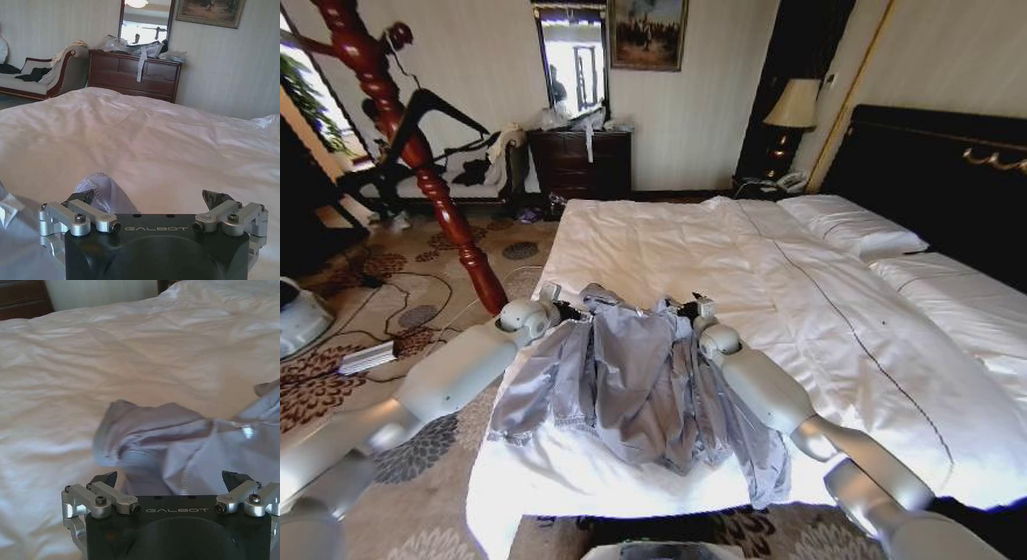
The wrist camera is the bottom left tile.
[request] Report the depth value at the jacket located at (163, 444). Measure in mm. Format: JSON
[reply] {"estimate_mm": 285}
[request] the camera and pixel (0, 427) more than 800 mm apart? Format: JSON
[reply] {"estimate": false}
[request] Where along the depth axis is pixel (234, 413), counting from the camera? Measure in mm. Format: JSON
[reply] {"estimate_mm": 482}
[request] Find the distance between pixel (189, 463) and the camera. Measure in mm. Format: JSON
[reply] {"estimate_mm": 275}
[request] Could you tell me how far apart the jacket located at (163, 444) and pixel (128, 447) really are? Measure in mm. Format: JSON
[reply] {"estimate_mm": 43}
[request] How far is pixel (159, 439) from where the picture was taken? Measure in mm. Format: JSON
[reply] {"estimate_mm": 285}
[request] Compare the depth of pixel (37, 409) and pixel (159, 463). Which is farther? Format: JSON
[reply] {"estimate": "pixel (37, 409)"}
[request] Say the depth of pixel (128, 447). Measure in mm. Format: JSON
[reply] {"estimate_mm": 280}
